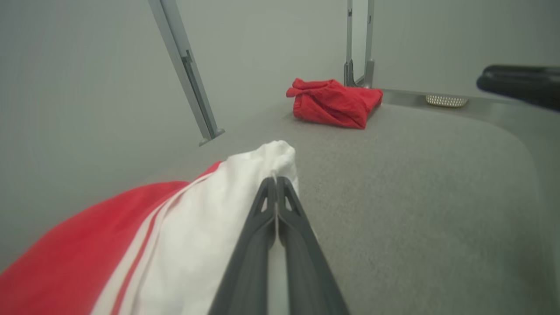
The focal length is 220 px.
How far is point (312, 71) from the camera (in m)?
1.025
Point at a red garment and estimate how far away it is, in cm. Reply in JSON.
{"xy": [329, 103], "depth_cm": 35.9}
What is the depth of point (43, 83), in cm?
40.1
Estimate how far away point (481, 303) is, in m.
0.151
